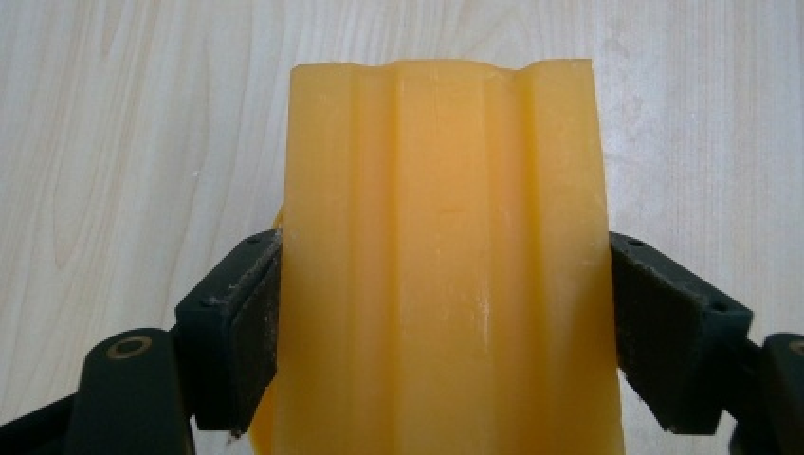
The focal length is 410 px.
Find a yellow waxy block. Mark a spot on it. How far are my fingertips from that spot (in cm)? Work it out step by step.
Where the fingertips would meet: at (437, 255), depth ≈ 11.4 cm
Yellow waxy block: at (448, 357), depth ≈ 7.7 cm
Ahead = object depth - fingertip depth = 7.7 - 11.4 = -3.7 cm
Right of the fingertips ≈ -0.1 cm
Down from the fingertips ≈ 1.7 cm
Distance = √(ahead² + right² + down²) = √((-3.7)² + (-0.1)² + 1.7²) = 4.1 cm
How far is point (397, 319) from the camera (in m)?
0.079
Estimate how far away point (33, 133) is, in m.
0.187
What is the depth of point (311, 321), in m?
0.080
